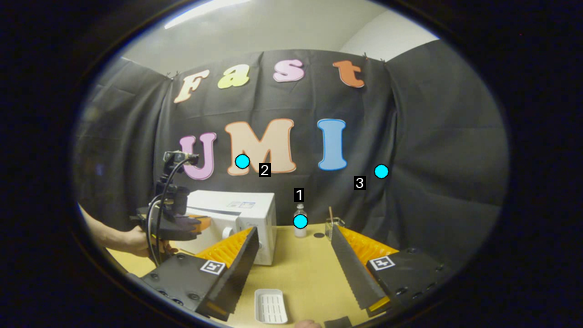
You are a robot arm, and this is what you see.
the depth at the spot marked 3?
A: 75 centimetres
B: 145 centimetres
A: 75 centimetres
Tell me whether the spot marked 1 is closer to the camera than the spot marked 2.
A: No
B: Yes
B: Yes
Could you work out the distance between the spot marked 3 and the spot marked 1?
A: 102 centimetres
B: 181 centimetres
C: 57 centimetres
C: 57 centimetres
